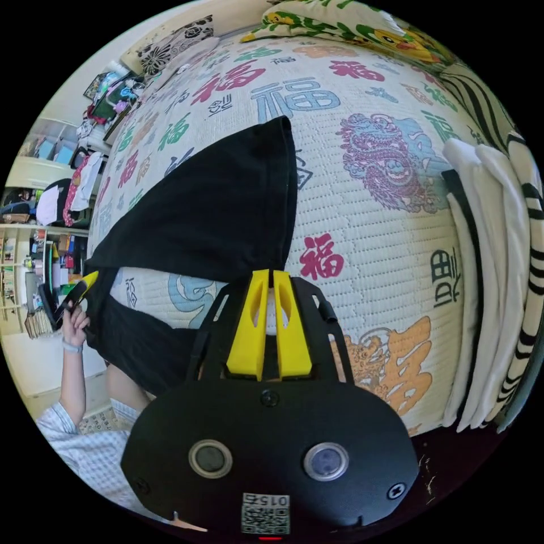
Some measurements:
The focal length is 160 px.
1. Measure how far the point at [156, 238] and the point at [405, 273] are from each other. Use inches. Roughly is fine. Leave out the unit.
14
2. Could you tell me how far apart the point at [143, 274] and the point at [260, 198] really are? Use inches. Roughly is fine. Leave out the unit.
10
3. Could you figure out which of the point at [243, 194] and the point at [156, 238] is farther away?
point at [156, 238]
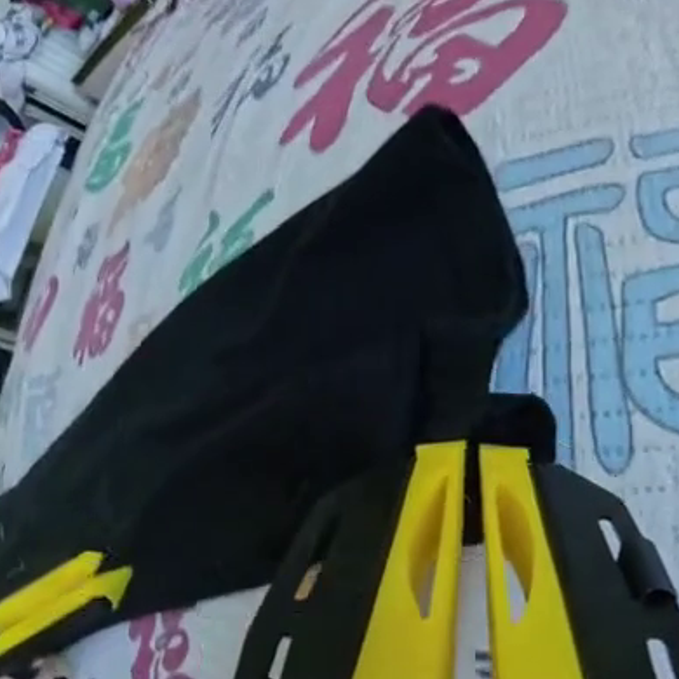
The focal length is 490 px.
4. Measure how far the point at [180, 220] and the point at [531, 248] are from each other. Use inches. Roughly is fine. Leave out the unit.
13
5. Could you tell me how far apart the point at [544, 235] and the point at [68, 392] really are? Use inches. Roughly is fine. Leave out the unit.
20
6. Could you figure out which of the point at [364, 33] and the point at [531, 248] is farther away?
point at [364, 33]
